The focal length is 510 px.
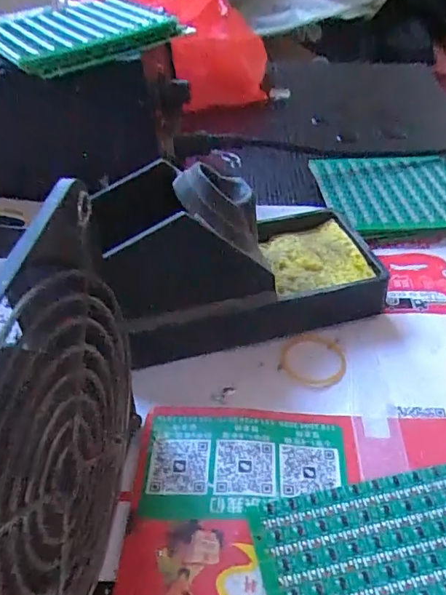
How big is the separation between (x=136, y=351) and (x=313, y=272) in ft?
0.331

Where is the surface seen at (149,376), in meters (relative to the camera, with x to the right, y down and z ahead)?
(-0.035, 0.038, 0.241)

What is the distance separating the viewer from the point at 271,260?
0.903 feet

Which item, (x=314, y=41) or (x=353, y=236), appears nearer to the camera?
(x=353, y=236)

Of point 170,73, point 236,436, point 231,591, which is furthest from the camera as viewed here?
point 170,73

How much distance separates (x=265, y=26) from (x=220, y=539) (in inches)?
44.04

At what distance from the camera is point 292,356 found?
249mm

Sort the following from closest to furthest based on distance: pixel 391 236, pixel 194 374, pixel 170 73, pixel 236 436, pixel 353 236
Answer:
pixel 236 436 → pixel 194 374 → pixel 353 236 → pixel 391 236 → pixel 170 73

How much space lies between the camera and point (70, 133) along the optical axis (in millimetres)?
326

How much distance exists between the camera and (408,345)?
257 mm

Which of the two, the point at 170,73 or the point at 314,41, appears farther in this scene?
the point at 314,41

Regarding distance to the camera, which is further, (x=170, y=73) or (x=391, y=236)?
(x=170, y=73)

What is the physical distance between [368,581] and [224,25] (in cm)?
47.8

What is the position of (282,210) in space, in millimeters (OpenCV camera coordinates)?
(41, -59, 347)

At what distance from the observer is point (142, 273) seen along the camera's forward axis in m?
0.230

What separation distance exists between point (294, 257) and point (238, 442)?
0.111 meters

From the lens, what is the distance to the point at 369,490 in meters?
0.190

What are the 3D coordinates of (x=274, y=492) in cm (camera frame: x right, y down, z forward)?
(2.0, 7.5, 19.2)

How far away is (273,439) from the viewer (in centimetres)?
20.9

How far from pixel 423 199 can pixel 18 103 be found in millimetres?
262

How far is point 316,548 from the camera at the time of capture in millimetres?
174

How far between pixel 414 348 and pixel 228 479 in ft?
0.399

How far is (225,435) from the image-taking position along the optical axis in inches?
8.26
